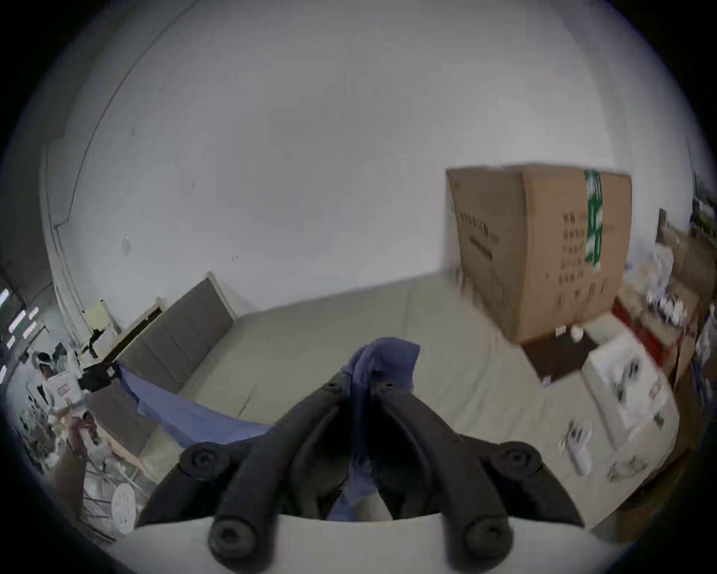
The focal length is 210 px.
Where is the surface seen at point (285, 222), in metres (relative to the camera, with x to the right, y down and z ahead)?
(-0.393, -0.348, 1.062)

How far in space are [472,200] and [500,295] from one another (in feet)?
1.182

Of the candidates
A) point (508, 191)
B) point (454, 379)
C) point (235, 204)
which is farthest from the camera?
point (235, 204)

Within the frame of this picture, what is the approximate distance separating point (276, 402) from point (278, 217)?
2.922 feet

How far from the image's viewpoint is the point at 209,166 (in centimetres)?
91.4

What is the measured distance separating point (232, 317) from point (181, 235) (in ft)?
2.342

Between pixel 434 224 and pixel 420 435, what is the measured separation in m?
1.068

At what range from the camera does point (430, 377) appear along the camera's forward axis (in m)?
0.561

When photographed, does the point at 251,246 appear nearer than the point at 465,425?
No

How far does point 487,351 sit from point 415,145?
900mm

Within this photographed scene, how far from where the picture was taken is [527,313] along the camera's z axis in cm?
48.5

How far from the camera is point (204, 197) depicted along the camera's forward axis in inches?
39.75

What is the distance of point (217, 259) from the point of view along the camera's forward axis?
3.958 ft

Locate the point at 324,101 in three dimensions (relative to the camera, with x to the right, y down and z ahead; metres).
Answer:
(-0.159, -0.876, 0.740)

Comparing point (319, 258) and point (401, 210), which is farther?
point (319, 258)

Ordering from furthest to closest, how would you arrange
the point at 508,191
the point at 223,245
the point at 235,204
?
the point at 223,245 > the point at 235,204 > the point at 508,191

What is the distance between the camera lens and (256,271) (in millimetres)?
1224

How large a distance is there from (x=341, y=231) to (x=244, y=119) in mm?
845

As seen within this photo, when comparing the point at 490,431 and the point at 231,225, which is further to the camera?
the point at 231,225

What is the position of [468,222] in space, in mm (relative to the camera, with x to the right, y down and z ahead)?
(456, -266, 775)

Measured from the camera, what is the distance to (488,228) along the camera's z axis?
59.4cm

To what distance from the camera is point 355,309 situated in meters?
1.023

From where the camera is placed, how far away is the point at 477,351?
1.907 feet
